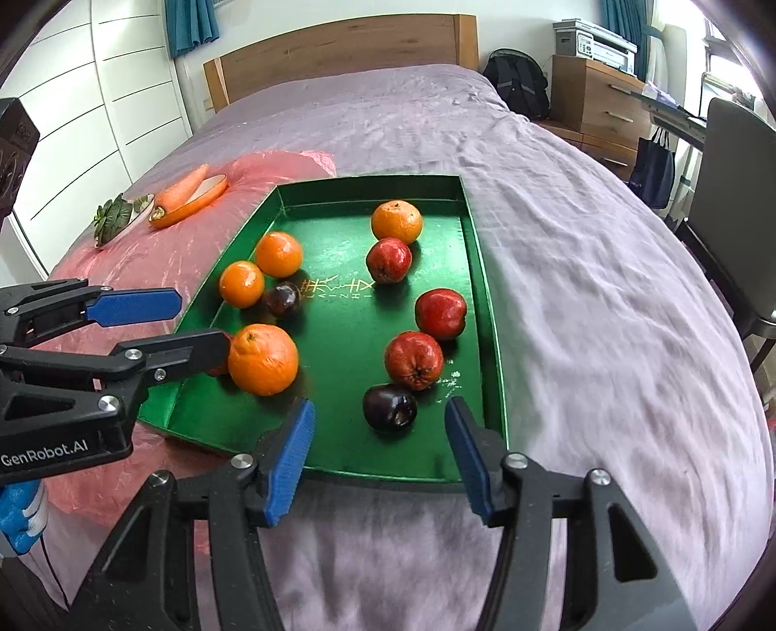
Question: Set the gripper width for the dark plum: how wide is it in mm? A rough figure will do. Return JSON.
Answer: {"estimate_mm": 27}

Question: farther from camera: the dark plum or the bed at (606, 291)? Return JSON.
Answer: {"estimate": "bed"}

